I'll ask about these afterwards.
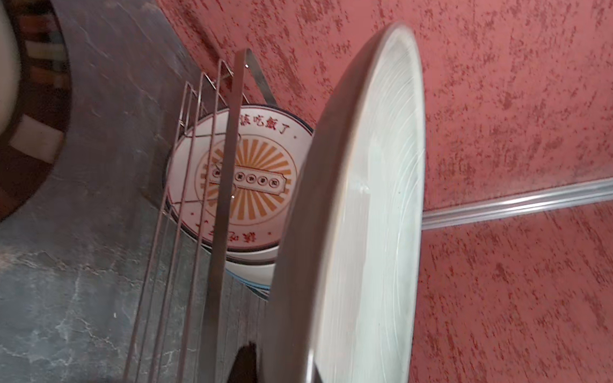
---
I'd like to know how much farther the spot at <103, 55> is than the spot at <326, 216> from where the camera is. About 25.0 cm
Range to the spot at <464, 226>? About 95.9 cm
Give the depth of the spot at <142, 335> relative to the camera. About 33.1 cm
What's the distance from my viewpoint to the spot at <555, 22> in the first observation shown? About 52.3 cm
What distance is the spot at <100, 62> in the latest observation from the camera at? About 32.4 cm
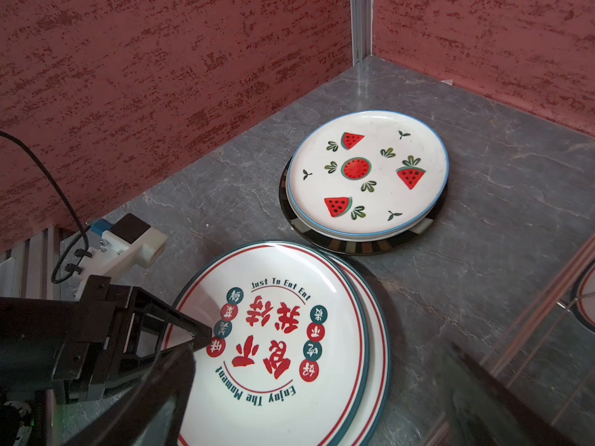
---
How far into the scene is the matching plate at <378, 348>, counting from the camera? About 22.1 cm
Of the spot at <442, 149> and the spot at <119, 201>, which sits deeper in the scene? The spot at <119, 201>
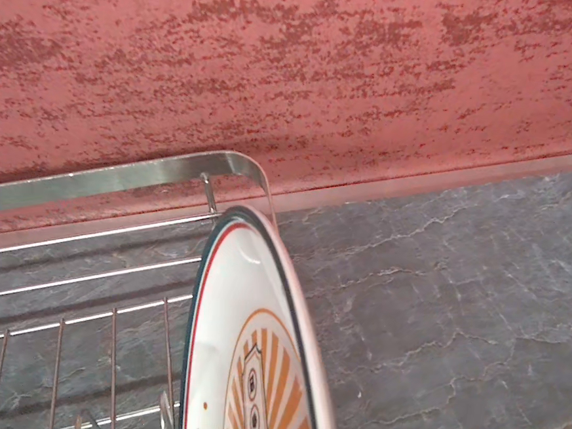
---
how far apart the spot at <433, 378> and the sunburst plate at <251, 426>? About 15.0 cm
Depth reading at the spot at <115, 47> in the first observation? About 34.6 cm
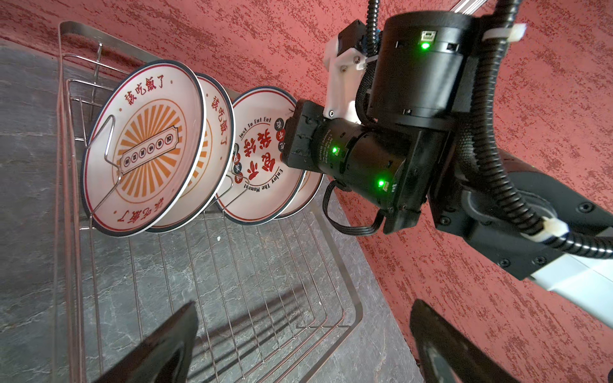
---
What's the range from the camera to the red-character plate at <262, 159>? About 33.5 cm
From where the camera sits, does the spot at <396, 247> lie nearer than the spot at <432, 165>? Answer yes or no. No
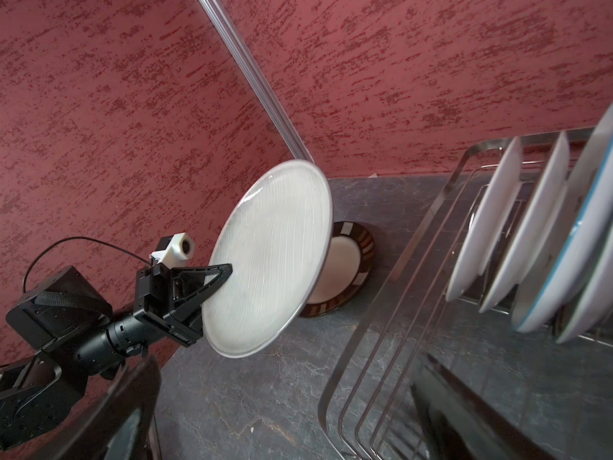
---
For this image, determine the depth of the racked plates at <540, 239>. About 23.6 cm
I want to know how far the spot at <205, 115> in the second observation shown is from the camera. About 50.4 cm
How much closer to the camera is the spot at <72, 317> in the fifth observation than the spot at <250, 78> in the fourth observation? 22.0 cm
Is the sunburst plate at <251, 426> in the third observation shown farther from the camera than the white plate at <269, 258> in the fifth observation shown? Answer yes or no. No
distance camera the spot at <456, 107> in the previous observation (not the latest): About 13.4 cm
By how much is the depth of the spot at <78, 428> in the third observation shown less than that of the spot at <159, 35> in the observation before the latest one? 10.2 cm
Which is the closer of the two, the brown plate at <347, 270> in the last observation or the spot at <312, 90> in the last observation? The brown plate at <347, 270> in the last observation
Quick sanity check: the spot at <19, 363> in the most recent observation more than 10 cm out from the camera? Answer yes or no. Yes
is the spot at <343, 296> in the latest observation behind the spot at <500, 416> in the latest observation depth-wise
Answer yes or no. Yes
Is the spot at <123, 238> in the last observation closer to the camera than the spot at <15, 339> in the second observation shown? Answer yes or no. No
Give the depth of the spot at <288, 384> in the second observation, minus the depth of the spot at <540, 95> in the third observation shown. -11.5 cm
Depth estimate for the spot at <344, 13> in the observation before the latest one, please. About 44.8 cm
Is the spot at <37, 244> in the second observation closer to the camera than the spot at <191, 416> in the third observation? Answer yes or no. No
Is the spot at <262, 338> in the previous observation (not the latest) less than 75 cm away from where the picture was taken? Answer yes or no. Yes
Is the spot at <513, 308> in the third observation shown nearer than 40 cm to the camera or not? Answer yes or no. Yes
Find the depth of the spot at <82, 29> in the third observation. About 26.0 cm
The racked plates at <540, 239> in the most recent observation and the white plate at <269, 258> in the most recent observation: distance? About 24.0 cm
